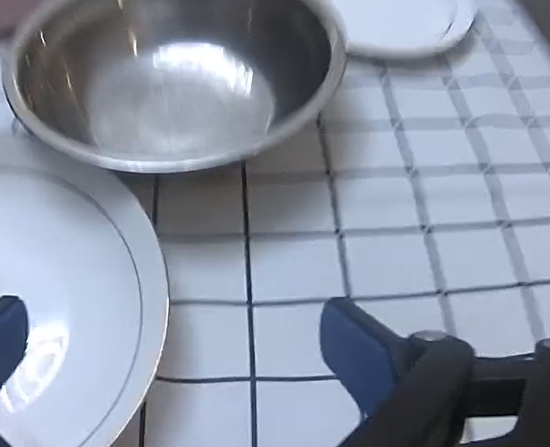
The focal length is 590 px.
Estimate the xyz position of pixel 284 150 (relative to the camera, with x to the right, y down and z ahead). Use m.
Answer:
(0.005, -0.041, 0.334)

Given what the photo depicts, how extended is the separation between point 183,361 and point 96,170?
0.106 m

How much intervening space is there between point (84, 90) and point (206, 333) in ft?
0.583

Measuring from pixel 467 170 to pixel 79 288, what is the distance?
22.3cm

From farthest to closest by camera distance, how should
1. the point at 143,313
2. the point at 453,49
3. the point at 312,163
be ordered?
the point at 453,49, the point at 312,163, the point at 143,313

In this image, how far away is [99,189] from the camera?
283mm

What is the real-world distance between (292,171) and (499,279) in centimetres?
12.7

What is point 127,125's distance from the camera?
34.1 centimetres

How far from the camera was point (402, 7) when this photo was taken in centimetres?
42.5

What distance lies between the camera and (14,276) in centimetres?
27.3

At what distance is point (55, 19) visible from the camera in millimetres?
330

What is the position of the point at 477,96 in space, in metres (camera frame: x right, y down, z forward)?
(0.136, -0.080, 0.368)

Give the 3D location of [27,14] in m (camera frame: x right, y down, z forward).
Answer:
(-0.175, -0.149, 0.377)

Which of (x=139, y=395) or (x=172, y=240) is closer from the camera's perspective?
(x=139, y=395)

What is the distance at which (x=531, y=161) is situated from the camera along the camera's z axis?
33.7 cm

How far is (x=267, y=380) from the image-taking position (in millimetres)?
254

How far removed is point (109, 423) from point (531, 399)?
0.190 metres

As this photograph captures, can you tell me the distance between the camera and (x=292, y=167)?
327mm

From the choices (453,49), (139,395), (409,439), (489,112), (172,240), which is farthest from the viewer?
(453,49)

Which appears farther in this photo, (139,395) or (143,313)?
(143,313)

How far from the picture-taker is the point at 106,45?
359 millimetres

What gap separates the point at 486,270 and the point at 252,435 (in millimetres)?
143

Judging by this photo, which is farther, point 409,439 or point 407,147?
point 407,147
